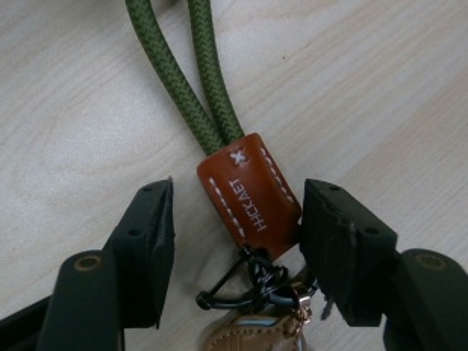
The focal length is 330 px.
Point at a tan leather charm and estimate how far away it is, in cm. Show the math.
Position in the image: (246, 188)
Endpoints: (224, 149), (283, 251)
Span in pixels = √((283 - 224)² + (251 - 149)²) = 118 px
Actual span ≈ 3.8 cm
Depth = focal length × actual span / span in pixels = 330 × 3.8 / 118 = 10.6 cm
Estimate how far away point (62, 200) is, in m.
0.108
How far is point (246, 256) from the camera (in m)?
0.103
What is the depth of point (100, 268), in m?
0.064
